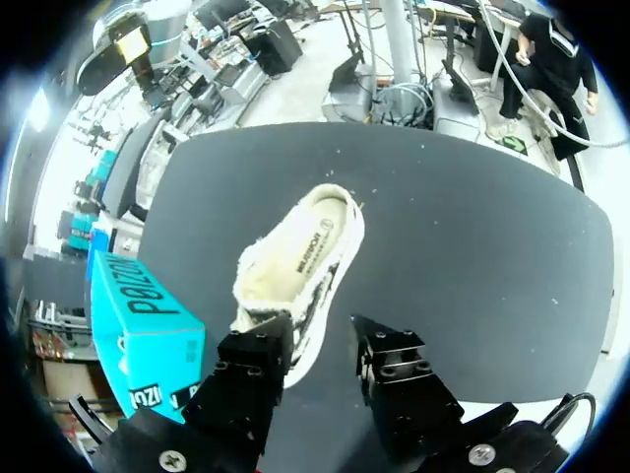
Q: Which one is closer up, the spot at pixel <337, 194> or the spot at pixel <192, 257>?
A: spot at pixel <337, 194>
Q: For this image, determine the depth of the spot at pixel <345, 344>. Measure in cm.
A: 22.9
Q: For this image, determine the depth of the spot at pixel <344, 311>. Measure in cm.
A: 23.9
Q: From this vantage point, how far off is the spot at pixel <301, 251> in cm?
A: 23.9
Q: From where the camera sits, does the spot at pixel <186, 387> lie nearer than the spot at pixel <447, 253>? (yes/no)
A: No
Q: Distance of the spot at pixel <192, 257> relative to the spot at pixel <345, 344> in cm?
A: 31.3
